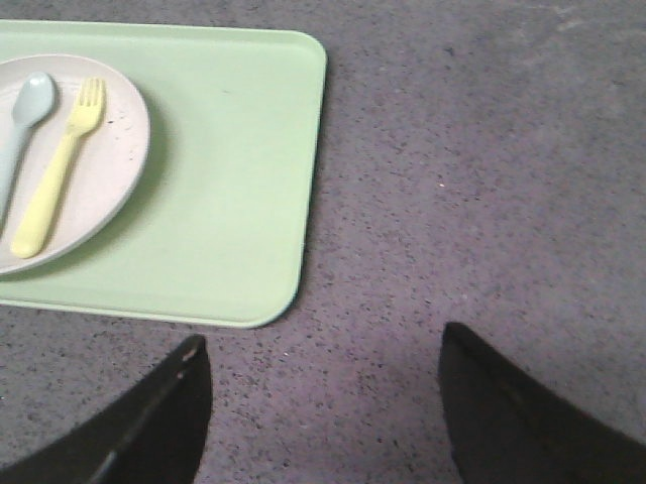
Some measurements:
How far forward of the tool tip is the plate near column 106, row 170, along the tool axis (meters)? I'd say 0.271 meters.
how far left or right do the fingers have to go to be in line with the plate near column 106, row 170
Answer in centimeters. Just about 16.7 centimeters left.
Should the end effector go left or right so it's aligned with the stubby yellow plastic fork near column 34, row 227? Left.
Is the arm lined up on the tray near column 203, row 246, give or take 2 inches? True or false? False
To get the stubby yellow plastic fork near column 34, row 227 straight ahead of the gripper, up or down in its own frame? Move the gripper down.
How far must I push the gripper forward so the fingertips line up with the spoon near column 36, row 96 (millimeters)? Around 318 millimeters to go.
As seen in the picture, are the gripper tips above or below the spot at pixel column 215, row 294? In the picture, the gripper tips are below the spot at pixel column 215, row 294.
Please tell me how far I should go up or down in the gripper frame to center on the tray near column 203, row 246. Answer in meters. Move the gripper 0.062 meters down.
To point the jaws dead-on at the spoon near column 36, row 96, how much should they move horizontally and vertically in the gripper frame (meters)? Move 0.234 meters left and 0.030 meters up.
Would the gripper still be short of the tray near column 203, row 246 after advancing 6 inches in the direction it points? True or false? True
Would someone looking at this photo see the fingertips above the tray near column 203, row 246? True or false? False.
